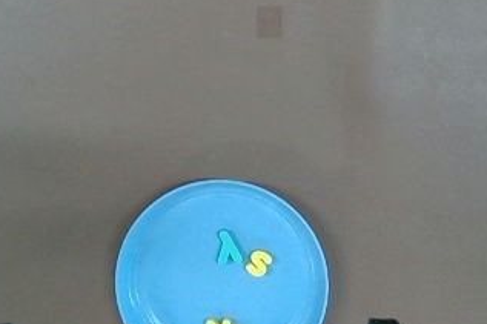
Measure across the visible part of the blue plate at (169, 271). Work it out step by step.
Physical span ≈ 19.9 cm
Edges: (115, 284), (329, 284)
Span in pixels = 329 − 115 = 214 px
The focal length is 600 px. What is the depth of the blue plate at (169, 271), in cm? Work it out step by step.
Depth = focal length × physical span / span in pixels = 600 × 19.9 / 214 = 55.8 cm
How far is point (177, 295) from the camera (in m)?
0.569
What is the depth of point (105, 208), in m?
0.575
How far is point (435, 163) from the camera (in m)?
0.554
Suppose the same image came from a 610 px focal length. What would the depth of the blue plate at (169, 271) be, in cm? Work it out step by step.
Depth = focal length × physical span / span in pixels = 610 × 19.9 / 214 = 56.7 cm
